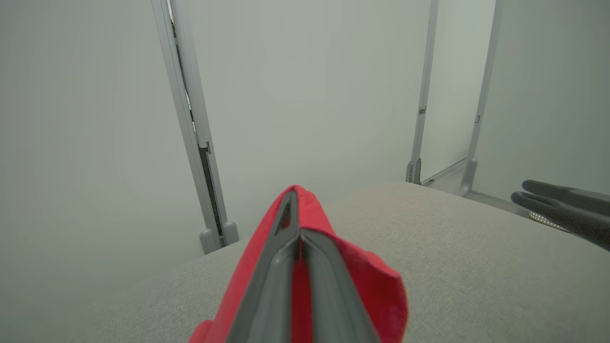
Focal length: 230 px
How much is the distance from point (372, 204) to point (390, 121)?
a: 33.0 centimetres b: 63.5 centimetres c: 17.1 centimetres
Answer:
b
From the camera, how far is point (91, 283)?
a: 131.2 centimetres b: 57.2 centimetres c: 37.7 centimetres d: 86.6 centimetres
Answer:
b
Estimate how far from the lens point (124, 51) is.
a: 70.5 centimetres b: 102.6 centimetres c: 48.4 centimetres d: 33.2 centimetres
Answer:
c
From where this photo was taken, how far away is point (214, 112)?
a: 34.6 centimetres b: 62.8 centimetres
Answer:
b
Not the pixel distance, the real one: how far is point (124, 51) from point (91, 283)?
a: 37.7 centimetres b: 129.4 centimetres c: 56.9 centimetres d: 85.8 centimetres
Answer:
c
